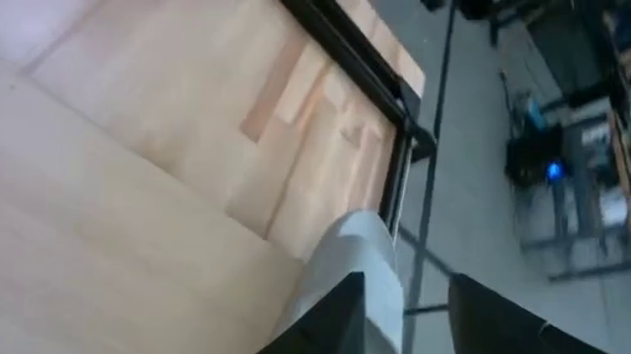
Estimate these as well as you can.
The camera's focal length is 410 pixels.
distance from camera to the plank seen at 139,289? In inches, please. 9.9 inches
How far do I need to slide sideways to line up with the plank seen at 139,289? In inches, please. left by 6.3 inches
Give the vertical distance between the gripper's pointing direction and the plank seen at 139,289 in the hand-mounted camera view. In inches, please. down by 2.9 inches
